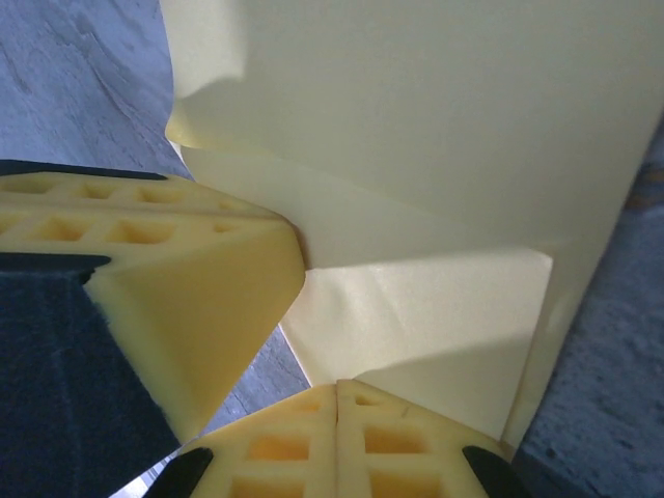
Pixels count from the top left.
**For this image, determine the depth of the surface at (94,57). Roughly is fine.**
About 13 cm from the camera.

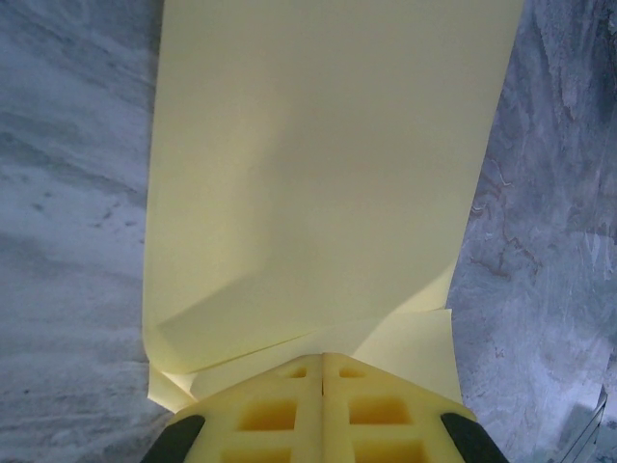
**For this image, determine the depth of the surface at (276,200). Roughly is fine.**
About 8 cm from the camera.

